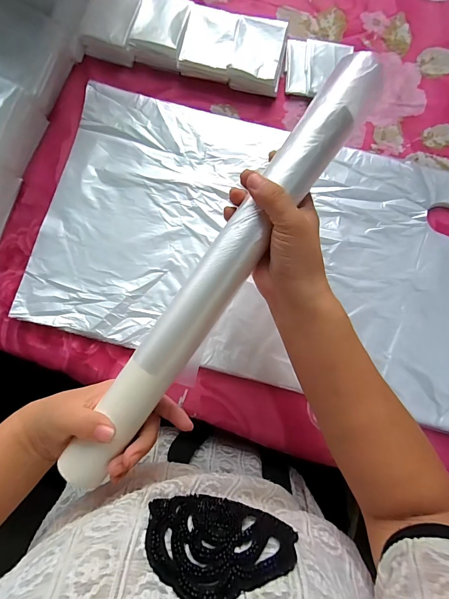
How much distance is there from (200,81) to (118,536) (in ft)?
1.604

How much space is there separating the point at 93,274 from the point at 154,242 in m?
0.083

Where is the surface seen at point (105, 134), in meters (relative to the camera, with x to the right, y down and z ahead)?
(-0.152, -0.210, 0.403)

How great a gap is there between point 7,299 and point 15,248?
61 millimetres

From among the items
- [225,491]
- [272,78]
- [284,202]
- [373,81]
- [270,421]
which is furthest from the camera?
[272,78]

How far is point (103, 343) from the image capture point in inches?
14.47

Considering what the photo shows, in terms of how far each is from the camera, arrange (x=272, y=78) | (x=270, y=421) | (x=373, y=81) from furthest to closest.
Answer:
1. (x=272, y=78)
2. (x=270, y=421)
3. (x=373, y=81)

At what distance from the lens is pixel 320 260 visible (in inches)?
9.82

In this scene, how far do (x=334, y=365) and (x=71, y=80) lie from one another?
1.530 ft

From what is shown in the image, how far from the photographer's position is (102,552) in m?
0.189

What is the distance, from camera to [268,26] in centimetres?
40.5

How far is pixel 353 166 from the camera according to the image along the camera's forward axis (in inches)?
15.68

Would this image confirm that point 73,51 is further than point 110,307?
Yes

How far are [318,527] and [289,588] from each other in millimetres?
110

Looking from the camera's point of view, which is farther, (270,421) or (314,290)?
(270,421)

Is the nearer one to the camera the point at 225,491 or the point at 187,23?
the point at 225,491

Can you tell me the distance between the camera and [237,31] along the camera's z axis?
1.321ft

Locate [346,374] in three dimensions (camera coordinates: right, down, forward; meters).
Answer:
(0.094, 0.058, 0.245)

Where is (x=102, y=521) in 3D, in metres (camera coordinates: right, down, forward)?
(-0.081, 0.147, 0.210)

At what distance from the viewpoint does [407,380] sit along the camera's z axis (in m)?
0.361

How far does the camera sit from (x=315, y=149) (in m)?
0.254

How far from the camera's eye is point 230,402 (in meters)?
0.364

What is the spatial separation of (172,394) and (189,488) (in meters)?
0.110
